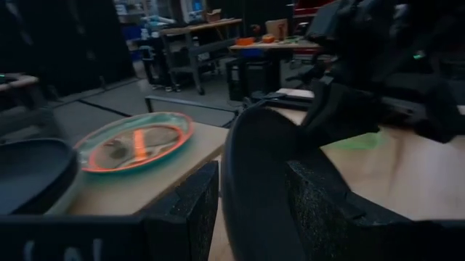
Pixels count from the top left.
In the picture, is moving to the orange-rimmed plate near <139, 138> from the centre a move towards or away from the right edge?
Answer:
away from
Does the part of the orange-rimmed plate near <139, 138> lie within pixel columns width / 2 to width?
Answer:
no
